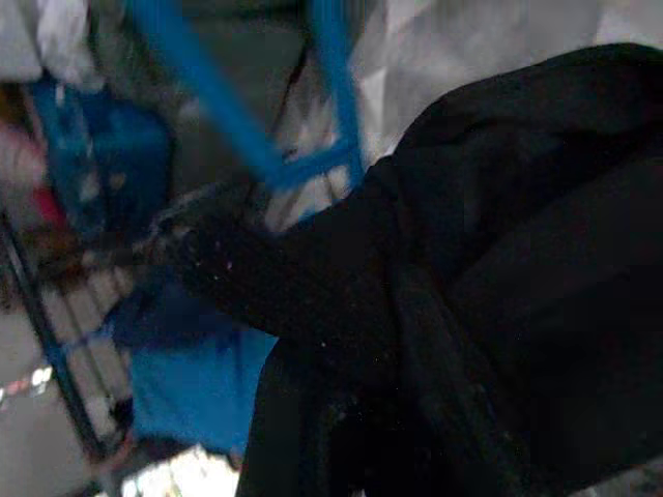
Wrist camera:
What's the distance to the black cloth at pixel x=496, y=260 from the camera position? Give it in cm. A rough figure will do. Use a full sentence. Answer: The estimated depth of the black cloth at pixel x=496, y=260 from the camera is 11 cm.
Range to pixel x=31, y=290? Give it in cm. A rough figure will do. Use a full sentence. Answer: From the lens, pixel x=31, y=290 is about 69 cm away.
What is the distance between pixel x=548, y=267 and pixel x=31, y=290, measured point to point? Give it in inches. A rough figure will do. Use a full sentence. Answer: Measured in 3D, the distance from pixel x=548, y=267 to pixel x=31, y=290 is 32 in.
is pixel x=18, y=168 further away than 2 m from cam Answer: No
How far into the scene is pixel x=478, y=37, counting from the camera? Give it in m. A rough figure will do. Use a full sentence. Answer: Seen from the camera, pixel x=478, y=37 lies at a depth of 0.83 m.
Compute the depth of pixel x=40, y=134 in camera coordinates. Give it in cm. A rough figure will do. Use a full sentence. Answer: From the viewpoint of this photo, pixel x=40, y=134 is 95 cm away.
